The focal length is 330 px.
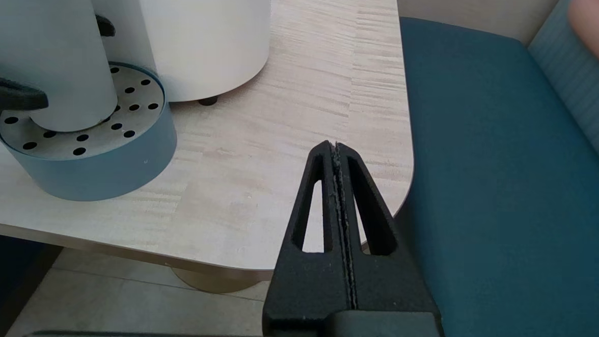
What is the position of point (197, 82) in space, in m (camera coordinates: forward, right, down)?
(0.306, -0.095, -0.081)

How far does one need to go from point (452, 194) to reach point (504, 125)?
0.287 m

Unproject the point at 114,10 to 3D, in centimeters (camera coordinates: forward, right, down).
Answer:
(25.1, -14.2, -12.1)

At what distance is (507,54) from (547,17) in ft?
0.948

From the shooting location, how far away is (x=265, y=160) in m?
0.291

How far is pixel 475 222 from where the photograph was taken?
596mm

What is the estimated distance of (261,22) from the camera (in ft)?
1.059

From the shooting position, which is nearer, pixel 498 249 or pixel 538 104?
pixel 498 249

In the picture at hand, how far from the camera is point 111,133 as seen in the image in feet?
0.778

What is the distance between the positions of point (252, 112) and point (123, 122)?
0.402 ft

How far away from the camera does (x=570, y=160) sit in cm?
71.5

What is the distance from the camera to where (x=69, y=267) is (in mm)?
954

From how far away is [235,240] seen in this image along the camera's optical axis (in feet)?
0.774

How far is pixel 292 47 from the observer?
1.368ft

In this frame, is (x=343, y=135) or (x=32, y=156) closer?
(x=32, y=156)

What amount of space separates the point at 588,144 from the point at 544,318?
19.35 inches

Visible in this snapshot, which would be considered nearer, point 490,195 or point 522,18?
point 490,195

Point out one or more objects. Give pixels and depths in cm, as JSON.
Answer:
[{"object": "perforated drip tray", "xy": [84, 136], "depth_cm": 23.4}, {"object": "table", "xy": [291, 111], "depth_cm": 33.6}]
